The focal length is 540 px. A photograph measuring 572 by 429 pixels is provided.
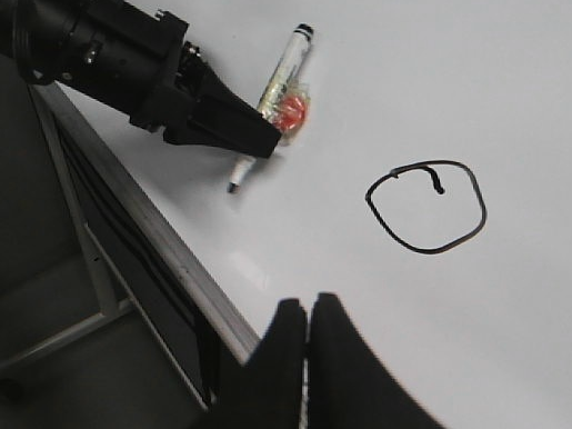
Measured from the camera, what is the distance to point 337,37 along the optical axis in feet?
1.31

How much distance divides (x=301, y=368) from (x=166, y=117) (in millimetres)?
250

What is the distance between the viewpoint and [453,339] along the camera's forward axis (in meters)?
0.31

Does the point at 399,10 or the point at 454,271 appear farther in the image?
the point at 399,10

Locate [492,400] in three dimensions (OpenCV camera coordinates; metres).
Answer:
(0.112, 0.101, 0.297)

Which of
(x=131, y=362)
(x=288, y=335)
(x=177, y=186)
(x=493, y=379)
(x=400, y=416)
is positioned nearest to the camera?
(x=400, y=416)

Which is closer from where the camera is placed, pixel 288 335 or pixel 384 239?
pixel 288 335

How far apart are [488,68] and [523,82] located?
0.03 meters

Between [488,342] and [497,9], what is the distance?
212 mm

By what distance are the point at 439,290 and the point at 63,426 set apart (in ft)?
3.35

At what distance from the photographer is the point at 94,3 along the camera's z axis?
0.951ft

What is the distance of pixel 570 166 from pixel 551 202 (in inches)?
0.94

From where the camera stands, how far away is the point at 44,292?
129.4cm

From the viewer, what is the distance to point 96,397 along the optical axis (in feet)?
3.78

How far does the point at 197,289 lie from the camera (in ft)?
1.30

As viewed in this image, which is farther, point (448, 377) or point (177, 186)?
point (177, 186)

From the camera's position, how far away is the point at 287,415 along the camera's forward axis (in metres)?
0.07

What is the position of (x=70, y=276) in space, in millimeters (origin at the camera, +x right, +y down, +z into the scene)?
(-503, 143, 1320)

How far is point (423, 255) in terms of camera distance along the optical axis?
0.33 meters

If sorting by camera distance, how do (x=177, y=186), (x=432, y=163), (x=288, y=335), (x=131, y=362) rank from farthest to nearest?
(x=131, y=362) → (x=177, y=186) → (x=432, y=163) → (x=288, y=335)

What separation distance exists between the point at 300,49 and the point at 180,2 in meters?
0.15

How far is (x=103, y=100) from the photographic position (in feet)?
1.05

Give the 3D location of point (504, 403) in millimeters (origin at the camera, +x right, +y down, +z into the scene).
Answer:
(118, 102, 294)
